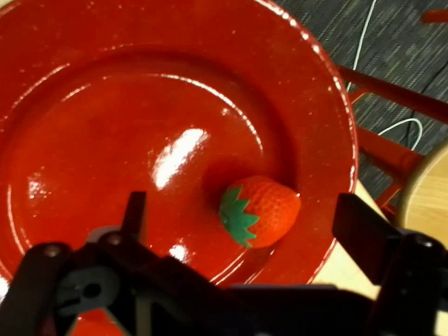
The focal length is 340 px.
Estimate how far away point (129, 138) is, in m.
0.20
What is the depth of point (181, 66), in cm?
18.4
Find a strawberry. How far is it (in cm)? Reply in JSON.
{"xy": [260, 206], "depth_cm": 19.3}
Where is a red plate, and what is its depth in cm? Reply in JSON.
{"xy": [94, 101], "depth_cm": 18.4}
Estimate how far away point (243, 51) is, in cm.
17.9
